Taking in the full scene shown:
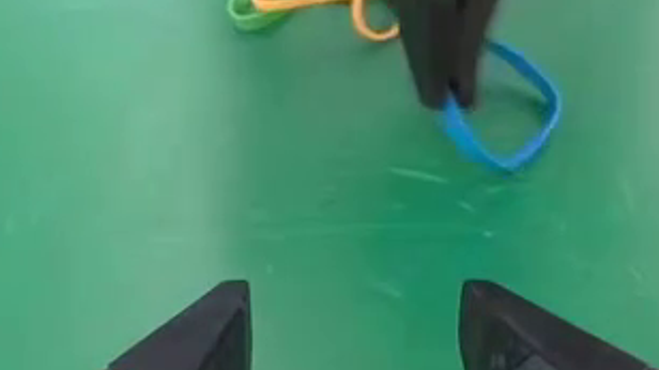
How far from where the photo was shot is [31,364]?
7.23 inches

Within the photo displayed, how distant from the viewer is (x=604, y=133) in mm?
233

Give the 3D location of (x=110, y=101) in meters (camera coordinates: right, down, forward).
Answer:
(-0.079, -0.030, 0.247)

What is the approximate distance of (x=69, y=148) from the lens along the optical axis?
0.764ft

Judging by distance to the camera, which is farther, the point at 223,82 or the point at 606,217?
the point at 223,82

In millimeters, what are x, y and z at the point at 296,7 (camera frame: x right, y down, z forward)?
(-13, -69, 270)

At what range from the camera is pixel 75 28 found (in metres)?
0.273

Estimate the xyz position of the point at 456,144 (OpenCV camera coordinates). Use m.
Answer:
(0.041, -0.013, 0.231)

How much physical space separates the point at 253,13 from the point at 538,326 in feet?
0.675

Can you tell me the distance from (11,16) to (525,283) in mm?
225

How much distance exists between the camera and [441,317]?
7.54 inches

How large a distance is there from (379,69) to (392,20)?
1.11 inches

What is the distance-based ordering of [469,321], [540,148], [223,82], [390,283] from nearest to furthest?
1. [469,321]
2. [390,283]
3. [540,148]
4. [223,82]

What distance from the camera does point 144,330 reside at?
7.48 inches

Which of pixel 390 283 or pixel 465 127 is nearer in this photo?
pixel 390 283

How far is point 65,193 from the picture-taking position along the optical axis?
22.1cm

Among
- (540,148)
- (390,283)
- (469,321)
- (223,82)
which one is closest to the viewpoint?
(469,321)

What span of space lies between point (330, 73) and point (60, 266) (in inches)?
4.52

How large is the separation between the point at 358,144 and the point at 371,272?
1.96 inches

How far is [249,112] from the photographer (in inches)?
9.53

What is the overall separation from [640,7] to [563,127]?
0.245 feet

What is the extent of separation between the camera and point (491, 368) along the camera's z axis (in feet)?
0.304
